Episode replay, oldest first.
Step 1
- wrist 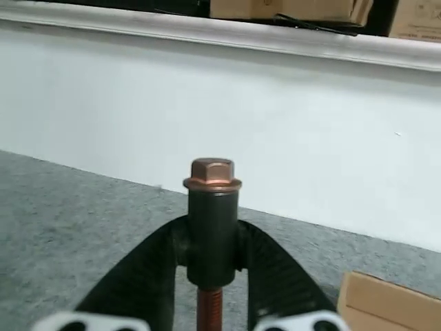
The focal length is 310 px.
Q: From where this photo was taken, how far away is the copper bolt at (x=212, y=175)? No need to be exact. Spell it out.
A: ten centimetres
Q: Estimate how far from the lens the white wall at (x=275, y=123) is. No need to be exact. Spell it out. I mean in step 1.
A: forty-five centimetres
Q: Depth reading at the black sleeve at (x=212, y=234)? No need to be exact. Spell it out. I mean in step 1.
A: ten centimetres
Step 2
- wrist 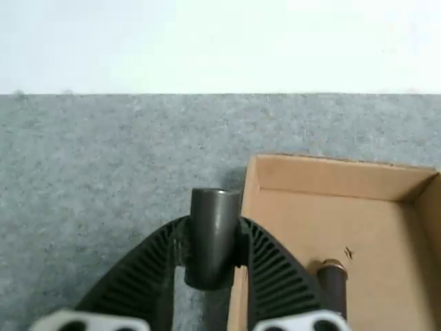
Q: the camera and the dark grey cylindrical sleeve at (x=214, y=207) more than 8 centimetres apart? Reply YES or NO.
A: YES
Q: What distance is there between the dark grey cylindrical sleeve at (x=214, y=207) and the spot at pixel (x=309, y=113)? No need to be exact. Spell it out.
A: twenty-nine centimetres
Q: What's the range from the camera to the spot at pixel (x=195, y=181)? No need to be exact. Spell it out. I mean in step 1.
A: eleven centimetres
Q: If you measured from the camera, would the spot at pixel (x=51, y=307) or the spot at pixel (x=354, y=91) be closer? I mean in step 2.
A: the spot at pixel (x=51, y=307)
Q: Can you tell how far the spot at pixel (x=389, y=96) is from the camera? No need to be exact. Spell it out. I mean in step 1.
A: forty centimetres
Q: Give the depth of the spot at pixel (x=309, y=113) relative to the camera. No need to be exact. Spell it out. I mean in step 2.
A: thirty-seven centimetres
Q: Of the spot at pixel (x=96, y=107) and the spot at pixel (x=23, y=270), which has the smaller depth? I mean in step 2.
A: the spot at pixel (x=23, y=270)
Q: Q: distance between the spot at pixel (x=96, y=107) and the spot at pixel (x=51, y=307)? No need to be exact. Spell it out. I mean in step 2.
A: twenty-four centimetres
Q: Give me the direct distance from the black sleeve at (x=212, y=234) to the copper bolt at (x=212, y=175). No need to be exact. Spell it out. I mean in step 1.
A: two centimetres
